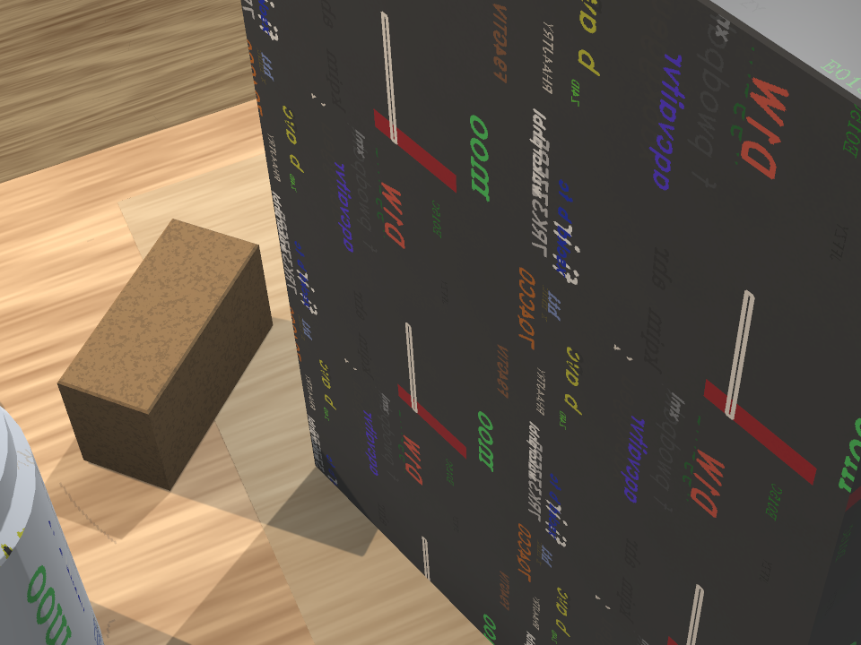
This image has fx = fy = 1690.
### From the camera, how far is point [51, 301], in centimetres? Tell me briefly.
The distance from the camera to point [51, 301] is 64.6 cm.

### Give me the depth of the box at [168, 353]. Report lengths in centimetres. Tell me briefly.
The box at [168, 353] appears at a camera distance of 56.8 cm.

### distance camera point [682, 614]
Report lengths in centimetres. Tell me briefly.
Relative to the camera, point [682, 614] sits at a depth of 42.0 cm.

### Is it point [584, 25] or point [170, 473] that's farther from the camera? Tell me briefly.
Seen from the camera, of point [584, 25] and point [170, 473] the further one is point [170, 473].

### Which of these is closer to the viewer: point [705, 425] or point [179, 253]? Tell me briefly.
Looking at point [705, 425] and point [179, 253], the camera sits closer to point [705, 425].

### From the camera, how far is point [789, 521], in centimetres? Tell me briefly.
Seen from the camera, point [789, 521] lies at a depth of 35.4 cm.

